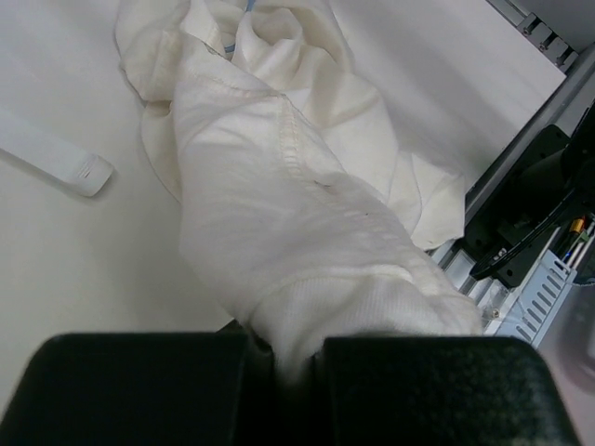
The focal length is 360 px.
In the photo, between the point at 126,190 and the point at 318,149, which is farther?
the point at 126,190

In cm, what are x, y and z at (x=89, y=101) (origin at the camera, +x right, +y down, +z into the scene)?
(-17.7, -10.4, 30.3)

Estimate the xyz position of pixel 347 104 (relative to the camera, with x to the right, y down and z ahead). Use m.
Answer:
(0.036, -0.095, 0.283)

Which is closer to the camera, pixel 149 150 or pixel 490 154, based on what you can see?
pixel 149 150

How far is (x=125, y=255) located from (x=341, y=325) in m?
0.238

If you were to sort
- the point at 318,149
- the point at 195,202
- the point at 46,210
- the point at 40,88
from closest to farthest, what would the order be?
1. the point at 195,202
2. the point at 318,149
3. the point at 46,210
4. the point at 40,88

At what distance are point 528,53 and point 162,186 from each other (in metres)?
0.460

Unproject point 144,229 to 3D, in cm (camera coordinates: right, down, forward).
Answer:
(-12.2, 0.2, 28.3)

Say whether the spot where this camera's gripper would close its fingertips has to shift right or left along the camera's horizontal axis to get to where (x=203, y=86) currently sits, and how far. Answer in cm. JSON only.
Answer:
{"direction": "left", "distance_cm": 5.0}

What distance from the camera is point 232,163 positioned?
16.1 centimetres

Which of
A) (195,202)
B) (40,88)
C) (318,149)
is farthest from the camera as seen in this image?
(40,88)

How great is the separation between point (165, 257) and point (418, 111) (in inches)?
11.33

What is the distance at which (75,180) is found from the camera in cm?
26.7

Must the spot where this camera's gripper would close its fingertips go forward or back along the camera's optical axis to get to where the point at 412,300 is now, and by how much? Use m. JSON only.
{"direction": "back", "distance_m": 0.055}

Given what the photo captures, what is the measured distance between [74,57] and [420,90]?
33.4 cm

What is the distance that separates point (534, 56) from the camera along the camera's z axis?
0.446 metres

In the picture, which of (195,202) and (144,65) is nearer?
(195,202)

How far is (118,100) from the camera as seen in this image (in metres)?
0.309

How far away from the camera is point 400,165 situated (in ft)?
0.962

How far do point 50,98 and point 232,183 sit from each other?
9.57 inches

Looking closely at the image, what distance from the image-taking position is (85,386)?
0.031 m

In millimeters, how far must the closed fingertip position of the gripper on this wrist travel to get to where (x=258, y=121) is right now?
75

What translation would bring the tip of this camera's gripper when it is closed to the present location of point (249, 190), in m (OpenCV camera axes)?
(-0.019, -0.033, 0.003)

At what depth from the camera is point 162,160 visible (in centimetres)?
29.6

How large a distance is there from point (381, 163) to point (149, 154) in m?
0.188

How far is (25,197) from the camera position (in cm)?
27.0

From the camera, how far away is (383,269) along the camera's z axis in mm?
105
